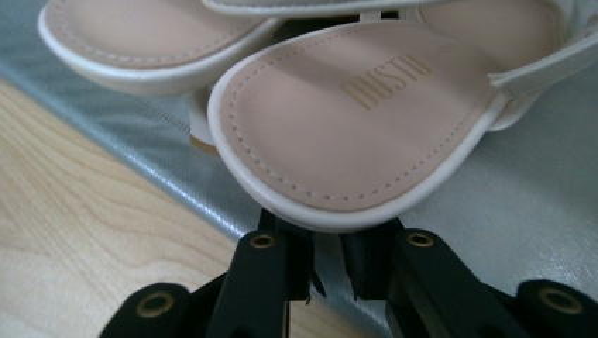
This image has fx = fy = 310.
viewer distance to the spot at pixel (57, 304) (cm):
12
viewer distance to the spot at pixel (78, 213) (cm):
13
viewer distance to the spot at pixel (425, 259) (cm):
6
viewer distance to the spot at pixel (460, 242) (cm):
12
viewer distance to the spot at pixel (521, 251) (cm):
12
